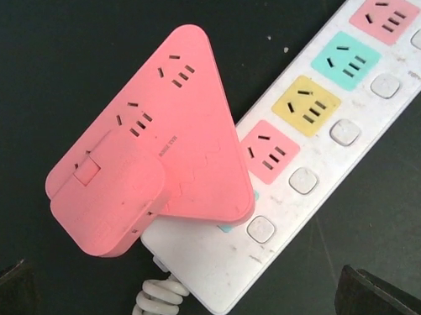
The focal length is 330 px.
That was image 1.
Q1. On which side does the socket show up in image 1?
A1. right

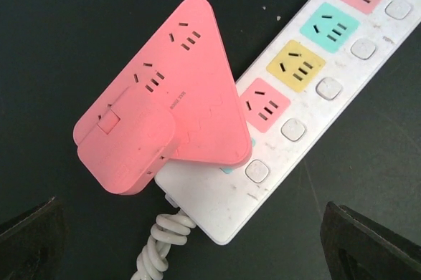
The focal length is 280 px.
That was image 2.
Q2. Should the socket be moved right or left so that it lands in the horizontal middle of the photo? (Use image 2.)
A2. left

